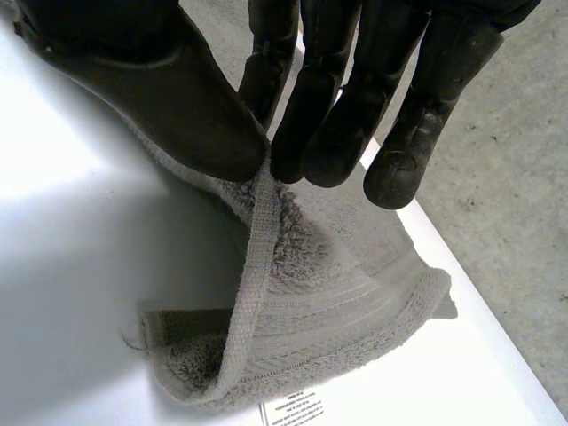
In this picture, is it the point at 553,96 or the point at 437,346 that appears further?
the point at 553,96

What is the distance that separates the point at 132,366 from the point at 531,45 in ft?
2.338

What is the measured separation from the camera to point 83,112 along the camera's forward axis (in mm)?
182

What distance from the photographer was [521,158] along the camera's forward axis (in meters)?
0.578

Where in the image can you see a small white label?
(292, 409)

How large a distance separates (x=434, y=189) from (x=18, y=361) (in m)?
0.669

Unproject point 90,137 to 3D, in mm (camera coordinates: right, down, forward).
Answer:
(-97, -37, 176)

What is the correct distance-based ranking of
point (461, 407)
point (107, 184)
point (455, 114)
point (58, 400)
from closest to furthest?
point (58, 400)
point (107, 184)
point (461, 407)
point (455, 114)

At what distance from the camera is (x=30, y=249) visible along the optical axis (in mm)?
130

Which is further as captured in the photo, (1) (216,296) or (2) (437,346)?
(2) (437,346)

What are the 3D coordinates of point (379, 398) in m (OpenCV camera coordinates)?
(0.065, 0.124, 0.228)

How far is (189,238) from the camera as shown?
18.4 centimetres

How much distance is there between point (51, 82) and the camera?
179mm

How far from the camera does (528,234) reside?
57.8cm

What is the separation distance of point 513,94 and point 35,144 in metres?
0.675

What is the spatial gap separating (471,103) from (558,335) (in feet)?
1.349

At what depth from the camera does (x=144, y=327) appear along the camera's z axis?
14.2 cm

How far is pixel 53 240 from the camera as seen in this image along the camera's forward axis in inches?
5.40
